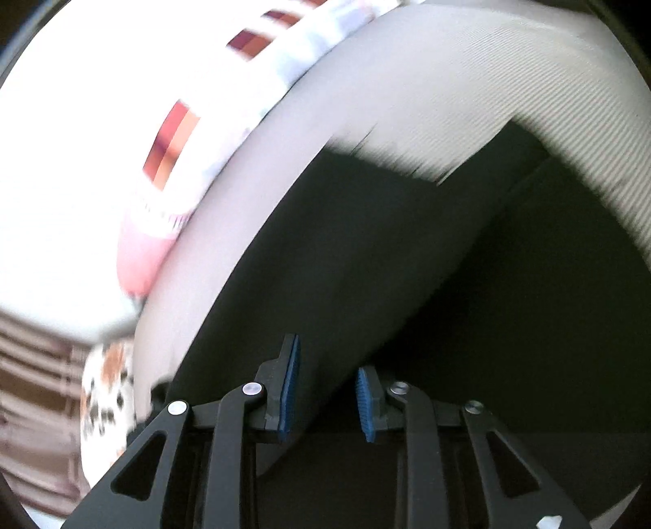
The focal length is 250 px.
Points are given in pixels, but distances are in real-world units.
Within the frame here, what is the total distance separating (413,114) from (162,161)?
39.6 centimetres

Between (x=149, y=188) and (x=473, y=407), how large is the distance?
0.514 meters

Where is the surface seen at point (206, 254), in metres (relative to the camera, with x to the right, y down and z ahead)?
(-0.152, -0.029, 0.302)

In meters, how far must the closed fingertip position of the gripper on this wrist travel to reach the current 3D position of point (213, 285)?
0.177

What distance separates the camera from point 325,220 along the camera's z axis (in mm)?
143

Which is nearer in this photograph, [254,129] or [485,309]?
[485,309]

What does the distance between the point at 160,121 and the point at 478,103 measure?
1.473 feet

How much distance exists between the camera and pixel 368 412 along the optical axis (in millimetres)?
71

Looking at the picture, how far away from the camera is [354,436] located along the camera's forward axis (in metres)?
0.101

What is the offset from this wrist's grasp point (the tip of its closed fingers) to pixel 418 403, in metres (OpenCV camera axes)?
(0.029, 0.003, -0.061)

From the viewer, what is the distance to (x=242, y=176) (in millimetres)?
295

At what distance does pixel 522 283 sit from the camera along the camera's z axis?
7.8 centimetres

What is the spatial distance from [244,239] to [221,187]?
167 mm

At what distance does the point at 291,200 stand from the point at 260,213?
0.077 meters

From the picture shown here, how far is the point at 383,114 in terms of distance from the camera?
15.2cm

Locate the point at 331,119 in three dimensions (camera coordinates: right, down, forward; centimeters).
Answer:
(0.7, -14.1, 19.5)

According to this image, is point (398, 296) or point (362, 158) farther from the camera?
point (362, 158)

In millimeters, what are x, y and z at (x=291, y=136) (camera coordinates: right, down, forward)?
(-34, -149, 237)

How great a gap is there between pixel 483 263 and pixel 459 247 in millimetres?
12

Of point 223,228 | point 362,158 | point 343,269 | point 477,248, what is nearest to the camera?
point 477,248

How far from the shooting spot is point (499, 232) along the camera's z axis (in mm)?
85

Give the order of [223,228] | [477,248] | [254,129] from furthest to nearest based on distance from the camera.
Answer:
1. [254,129]
2. [223,228]
3. [477,248]

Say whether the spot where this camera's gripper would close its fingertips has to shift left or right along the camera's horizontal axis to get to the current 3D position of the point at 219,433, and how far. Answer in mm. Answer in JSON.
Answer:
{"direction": "left", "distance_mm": 30}

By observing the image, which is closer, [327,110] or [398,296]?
[398,296]

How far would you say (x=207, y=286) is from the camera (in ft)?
0.889

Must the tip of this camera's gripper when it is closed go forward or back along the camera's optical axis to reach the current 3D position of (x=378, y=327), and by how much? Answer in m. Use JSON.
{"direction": "back", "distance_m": 0.022}

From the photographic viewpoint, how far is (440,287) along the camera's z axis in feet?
0.318
